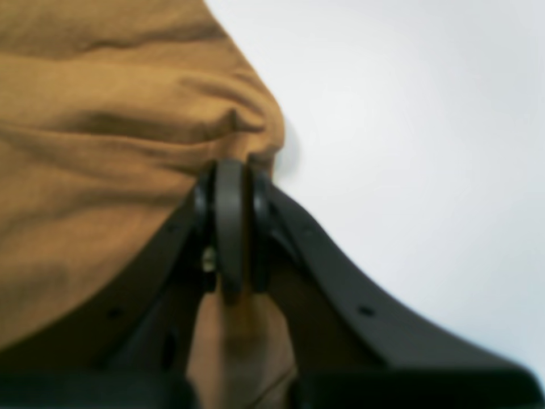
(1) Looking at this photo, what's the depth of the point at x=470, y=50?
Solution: around 13.2 centimetres
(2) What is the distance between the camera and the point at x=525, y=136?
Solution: around 14.2 centimetres
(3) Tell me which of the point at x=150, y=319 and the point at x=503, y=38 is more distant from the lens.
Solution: the point at x=503, y=38
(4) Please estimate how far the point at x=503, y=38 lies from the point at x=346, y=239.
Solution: around 10.4 centimetres
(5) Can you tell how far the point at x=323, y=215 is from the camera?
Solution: around 12.4 centimetres
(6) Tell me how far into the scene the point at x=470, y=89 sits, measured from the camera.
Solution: around 13.4 centimetres
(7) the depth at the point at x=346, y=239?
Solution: around 12.7 centimetres
